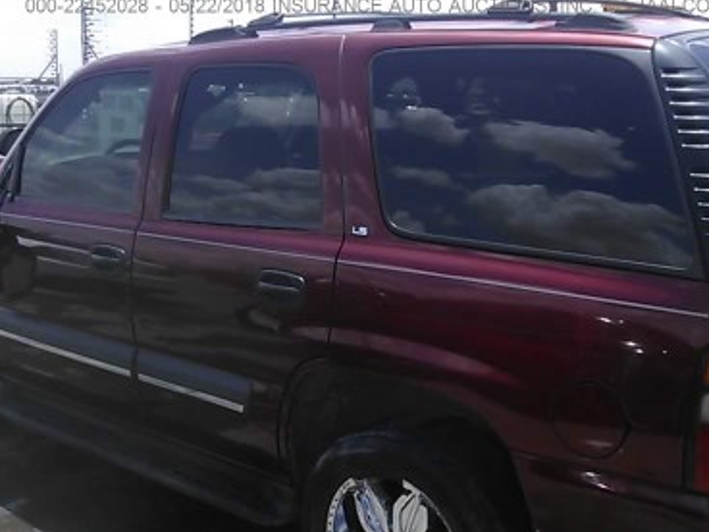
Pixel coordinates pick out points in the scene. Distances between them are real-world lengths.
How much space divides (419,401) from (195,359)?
0.96m

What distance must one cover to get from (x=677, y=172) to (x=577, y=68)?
0.43 m

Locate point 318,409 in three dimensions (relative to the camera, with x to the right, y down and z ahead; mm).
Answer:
(-116, 468, 3270)

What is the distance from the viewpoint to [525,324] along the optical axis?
2.60m

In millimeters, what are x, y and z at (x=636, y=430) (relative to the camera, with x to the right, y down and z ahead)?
(693, 404, 2435)

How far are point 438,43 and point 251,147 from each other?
0.80 metres

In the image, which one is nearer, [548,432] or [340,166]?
[548,432]

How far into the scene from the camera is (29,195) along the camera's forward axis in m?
4.42

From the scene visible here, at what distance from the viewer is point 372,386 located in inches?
120

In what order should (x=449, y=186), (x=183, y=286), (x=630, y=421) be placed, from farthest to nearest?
(x=183, y=286) > (x=449, y=186) > (x=630, y=421)

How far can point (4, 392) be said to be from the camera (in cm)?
470

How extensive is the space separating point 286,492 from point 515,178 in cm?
138

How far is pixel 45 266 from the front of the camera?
421 cm

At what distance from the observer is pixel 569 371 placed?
8.28 feet

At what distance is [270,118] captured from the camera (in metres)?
3.45

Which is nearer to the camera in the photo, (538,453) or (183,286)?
(538,453)

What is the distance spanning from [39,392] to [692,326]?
3063 millimetres

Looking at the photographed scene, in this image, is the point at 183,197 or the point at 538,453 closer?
the point at 538,453

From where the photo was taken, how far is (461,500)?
2765mm

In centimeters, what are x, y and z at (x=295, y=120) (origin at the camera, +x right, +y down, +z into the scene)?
(-19, -47, 335)

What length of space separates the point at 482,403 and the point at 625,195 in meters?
0.66

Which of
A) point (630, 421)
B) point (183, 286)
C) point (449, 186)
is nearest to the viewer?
point (630, 421)

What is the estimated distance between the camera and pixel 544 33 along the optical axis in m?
2.84
